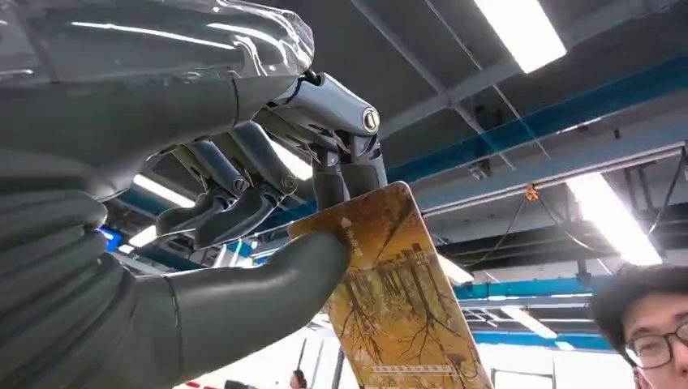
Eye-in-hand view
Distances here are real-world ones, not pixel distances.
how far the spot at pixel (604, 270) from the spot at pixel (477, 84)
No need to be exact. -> 8 feet
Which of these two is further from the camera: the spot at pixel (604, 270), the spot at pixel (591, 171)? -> the spot at pixel (604, 270)
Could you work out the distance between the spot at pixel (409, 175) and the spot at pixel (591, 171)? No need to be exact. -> 4 feet
